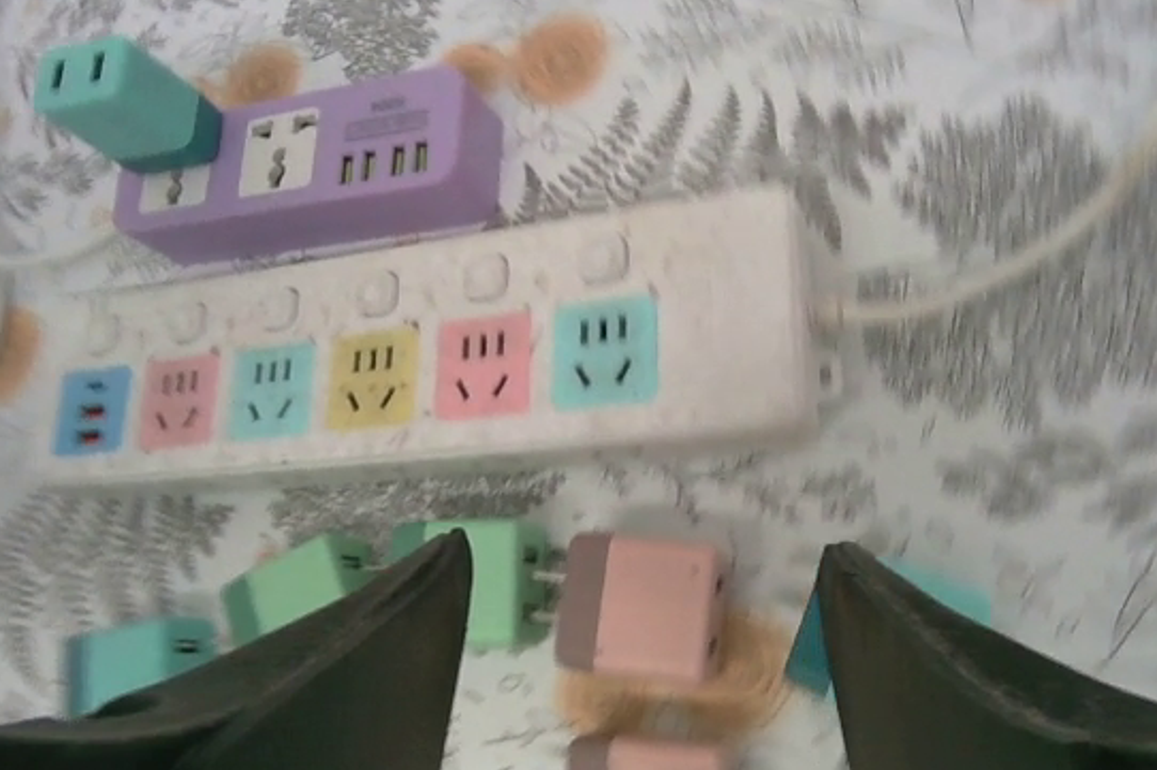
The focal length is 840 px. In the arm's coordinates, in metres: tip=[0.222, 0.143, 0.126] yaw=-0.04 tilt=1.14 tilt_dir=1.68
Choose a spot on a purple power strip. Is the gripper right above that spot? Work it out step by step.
Purple power strip: at (385, 156)
Going straight down, the gripper lands at: (768, 601)
Gap right in the picture ≈ -0.128 m
Gap up in the picture ≈ 0.158 m
Picture right, in the arm's axes = (cos(yaw), sin(yaw)) = (cos(-0.04), sin(-0.04)) = (0.999, -0.040)
Picture up, in the arm's axes = (-sin(yaw), cos(yaw)) = (0.040, 0.999)
Move = gap right × picture right + gap up × picture up = -0.128 × (0.999, -0.040) + 0.158 × (0.040, 0.999) = (-0.122, 0.163) m
Goal = tip + move = (0.222, 0.143) + (-0.122, 0.163) = (0.100, 0.306) m
Distance to move = √((-0.122)² + 0.163²) = 0.204 m
Lined up (within 0.02 m)? 0.204 ≥ 0.02, so no
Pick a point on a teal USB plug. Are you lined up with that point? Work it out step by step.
Teal USB plug: at (101, 90)
Going straight down, the gripper lands at: (768, 601)
Gap right in the picture ≈ -0.212 m
Gap up in the picture ≈ 0.173 m
Picture right, in the arm's axes = (cos(yaw), sin(yaw)) = (cos(-0.04), sin(-0.04)) = (0.999, -0.040)
Picture up, in the arm's axes = (-sin(yaw), cos(yaw)) = (0.040, 0.999)
Move = gap right × picture right + gap up × picture up = -0.212 × (0.999, -0.040) + 0.173 × (0.040, 0.999) = (-0.205, 0.181) m
Goal = tip + move = (0.222, 0.143) + (-0.205, 0.181) = (0.017, 0.324) m
Distance to move = √((-0.205)² + 0.181²) = 0.273 m
Lined up (within 0.02 m)? 0.273 ≥ 0.02, so no
